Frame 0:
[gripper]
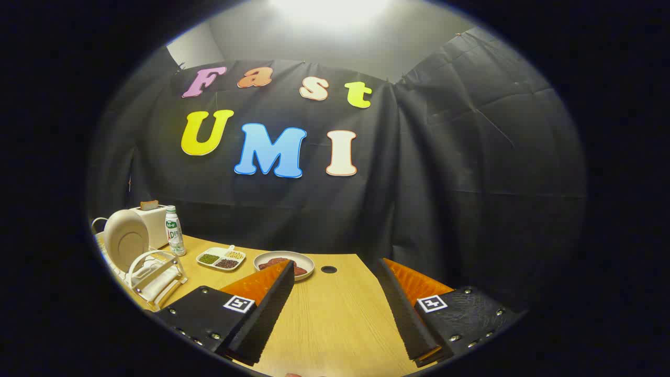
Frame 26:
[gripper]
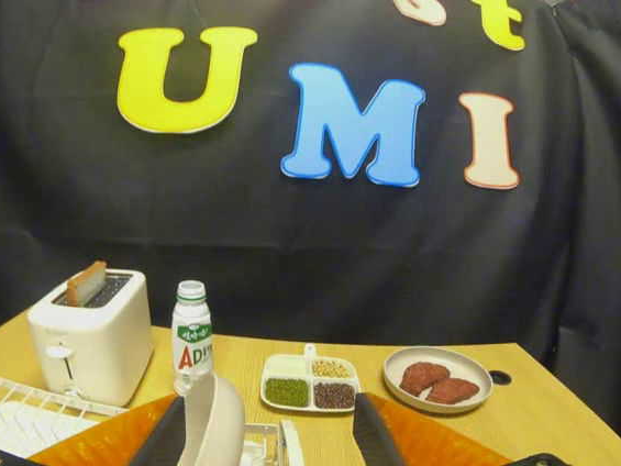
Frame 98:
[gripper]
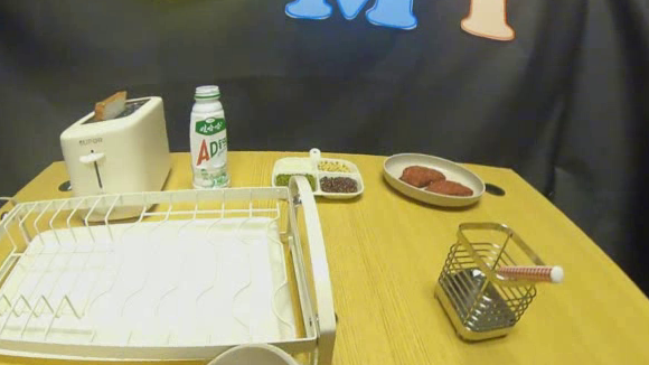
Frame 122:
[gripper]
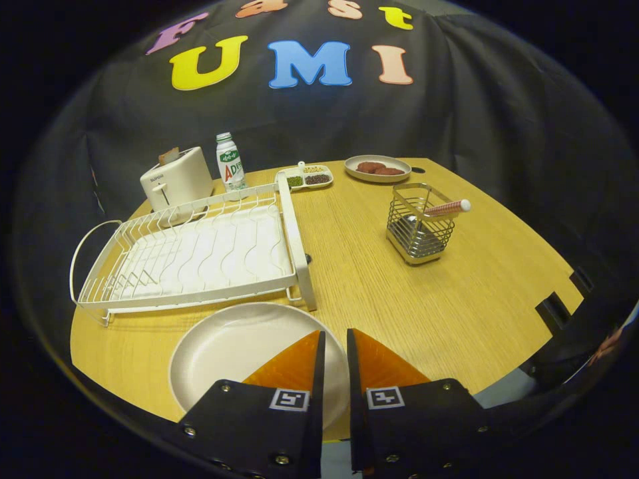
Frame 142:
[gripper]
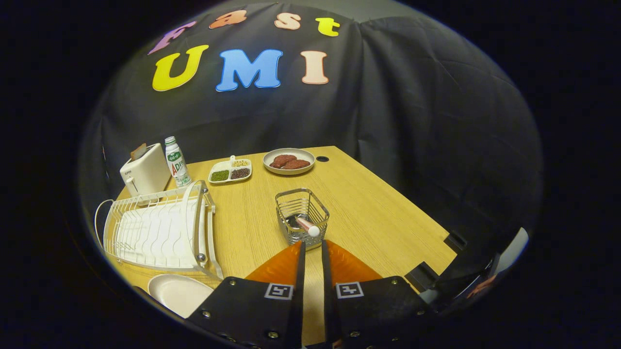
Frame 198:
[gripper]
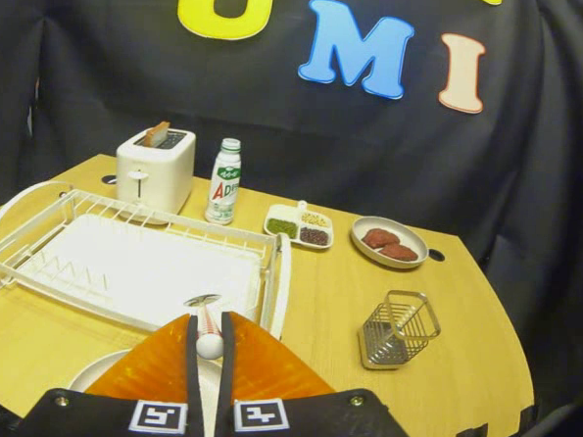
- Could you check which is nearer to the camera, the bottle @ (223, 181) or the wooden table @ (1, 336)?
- The nearer one is the wooden table.
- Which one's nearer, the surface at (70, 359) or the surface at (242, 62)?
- It's the surface at (70, 359).
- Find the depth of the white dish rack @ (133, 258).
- 19 in.
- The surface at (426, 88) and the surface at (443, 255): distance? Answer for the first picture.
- The distance is about 43 in.
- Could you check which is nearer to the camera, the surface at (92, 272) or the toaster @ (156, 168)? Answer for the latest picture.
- It's the surface at (92, 272).
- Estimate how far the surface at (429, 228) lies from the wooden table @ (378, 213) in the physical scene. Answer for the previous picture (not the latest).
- My estimate is 6 in.
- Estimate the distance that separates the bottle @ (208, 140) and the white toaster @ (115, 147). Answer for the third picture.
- Estimated: 5 in.
